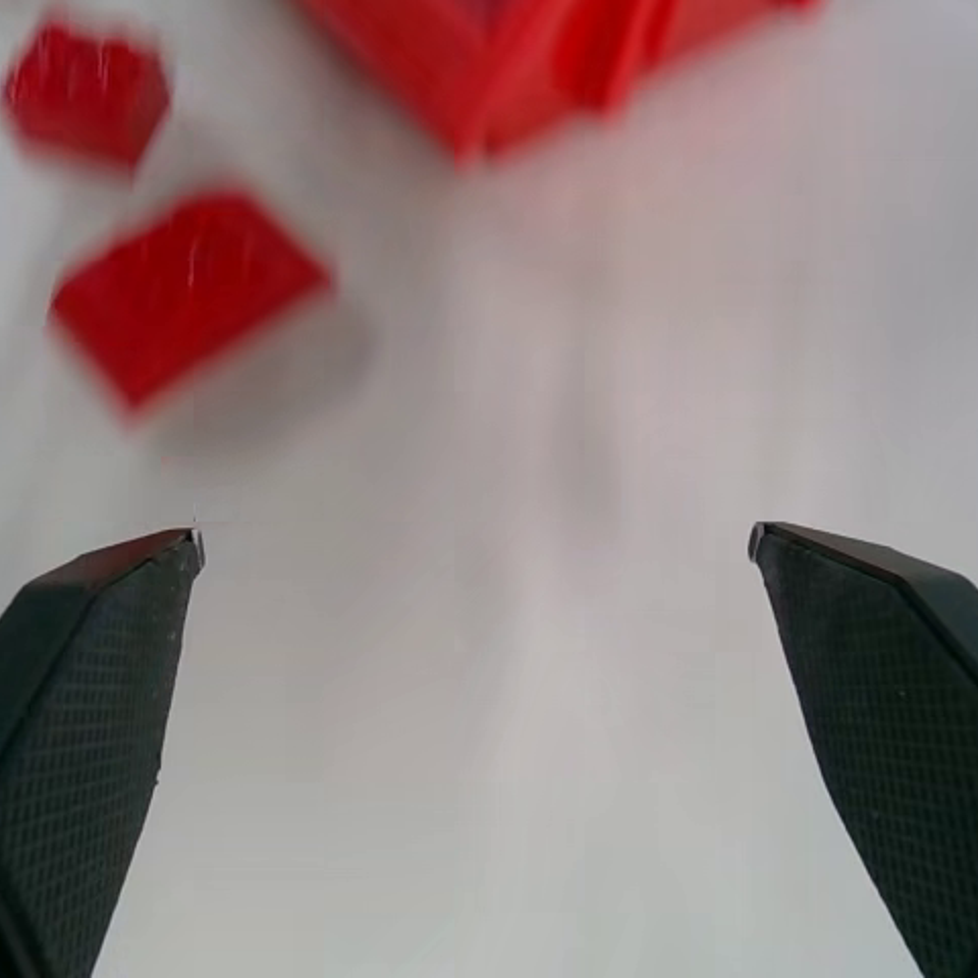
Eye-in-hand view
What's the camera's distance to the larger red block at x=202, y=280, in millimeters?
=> ~188 mm
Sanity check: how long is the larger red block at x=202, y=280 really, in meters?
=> ~0.055 m
